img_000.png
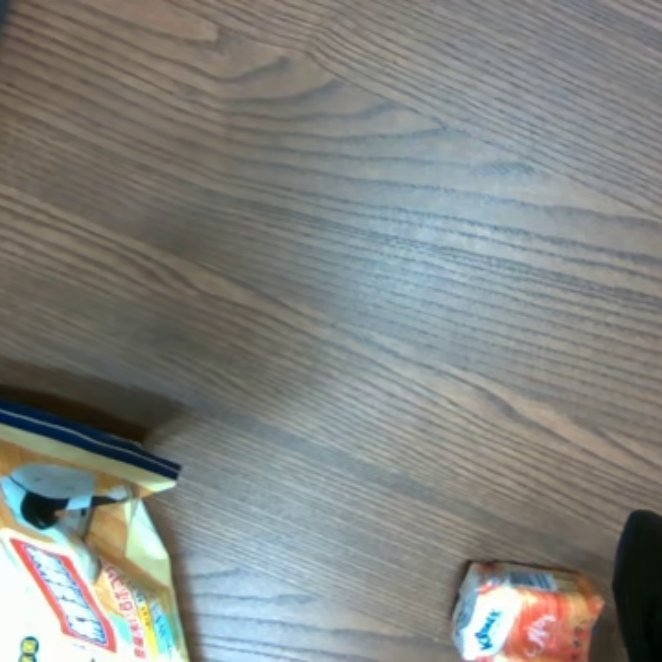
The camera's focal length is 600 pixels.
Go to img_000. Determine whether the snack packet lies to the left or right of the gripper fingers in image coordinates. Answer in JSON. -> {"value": "right"}
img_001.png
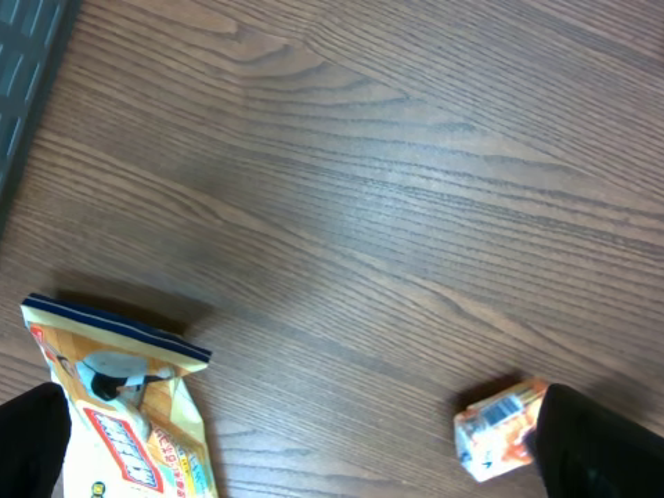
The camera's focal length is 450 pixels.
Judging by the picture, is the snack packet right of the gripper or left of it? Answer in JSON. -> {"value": "right"}
